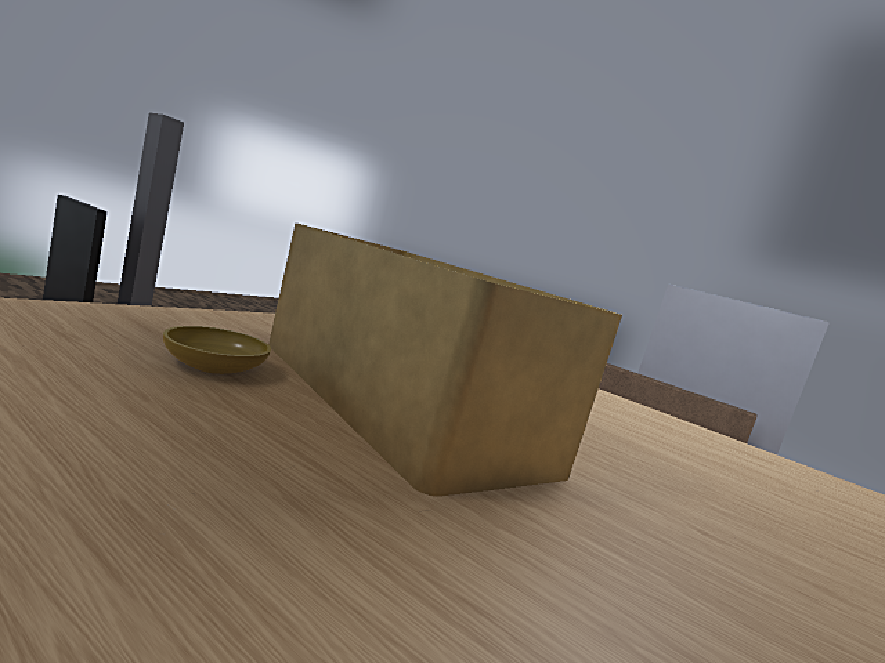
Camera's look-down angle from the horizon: 9°
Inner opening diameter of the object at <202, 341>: 9.9 cm
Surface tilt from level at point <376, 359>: 90°
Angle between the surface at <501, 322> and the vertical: 0°
